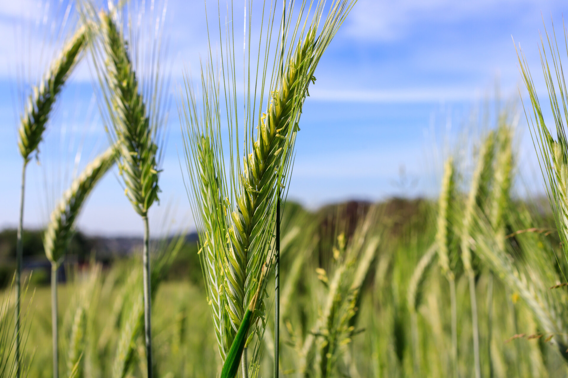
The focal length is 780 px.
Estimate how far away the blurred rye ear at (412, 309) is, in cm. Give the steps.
Edges: (433, 242), (414, 374)
Physical size ≈ 9.1 cm
Size in pixels = sqrt((433 - 414)^2 + (374 - 242)^2) = 133 px
Depth = focal length * physical size / size in pixels = 780 * 9.1 / 133 = 53.4 cm
